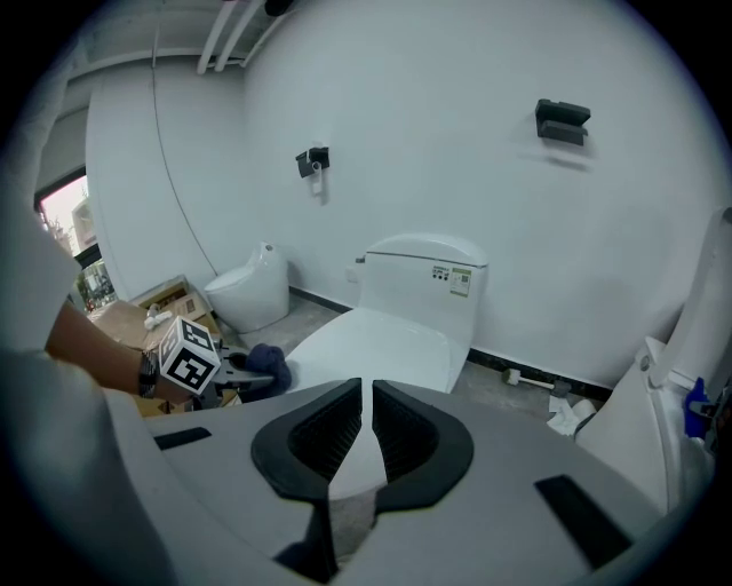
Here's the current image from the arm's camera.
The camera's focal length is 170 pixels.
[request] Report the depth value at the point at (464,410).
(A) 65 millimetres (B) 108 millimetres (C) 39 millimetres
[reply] A
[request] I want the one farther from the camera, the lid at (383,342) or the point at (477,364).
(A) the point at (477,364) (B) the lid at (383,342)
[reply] A
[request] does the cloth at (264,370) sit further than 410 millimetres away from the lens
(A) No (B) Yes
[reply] A
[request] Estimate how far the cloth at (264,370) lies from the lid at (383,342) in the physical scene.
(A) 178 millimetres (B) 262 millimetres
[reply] B
